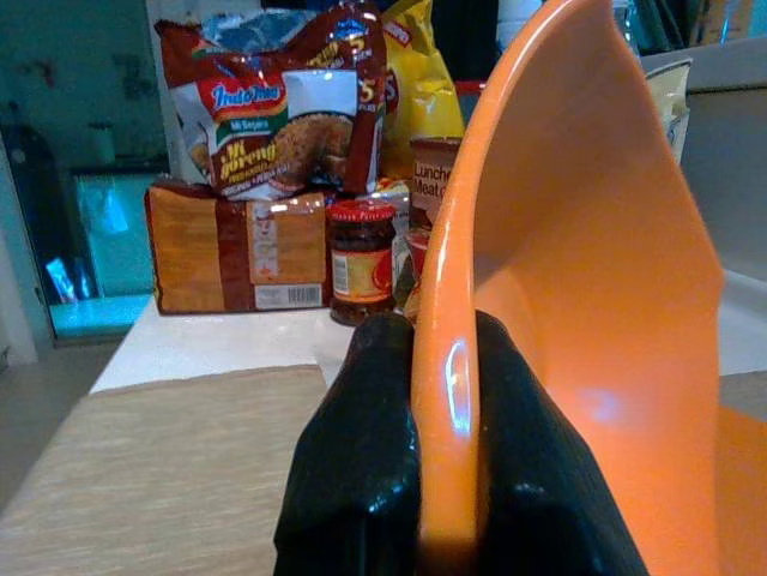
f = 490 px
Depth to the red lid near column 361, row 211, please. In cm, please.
Around 42.0 cm.
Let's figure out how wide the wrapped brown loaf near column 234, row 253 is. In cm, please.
Around 10.5 cm.
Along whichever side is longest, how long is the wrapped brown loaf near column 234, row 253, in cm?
Around 15.8 cm.
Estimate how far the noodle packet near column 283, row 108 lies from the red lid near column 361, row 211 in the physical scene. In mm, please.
Around 110 mm.
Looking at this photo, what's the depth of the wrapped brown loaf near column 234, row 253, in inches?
Around 17.6 in.
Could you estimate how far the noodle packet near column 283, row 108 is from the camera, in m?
Around 0.416 m.
